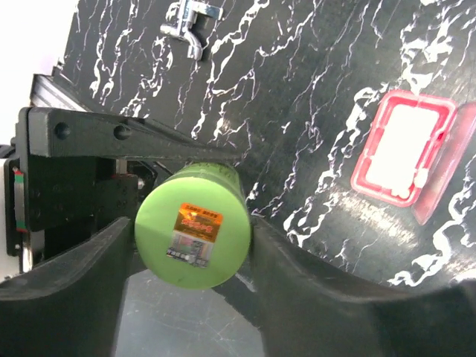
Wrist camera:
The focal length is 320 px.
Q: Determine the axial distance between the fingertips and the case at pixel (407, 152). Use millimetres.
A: Approx. 163 millimetres.
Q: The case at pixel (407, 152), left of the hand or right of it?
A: Right.
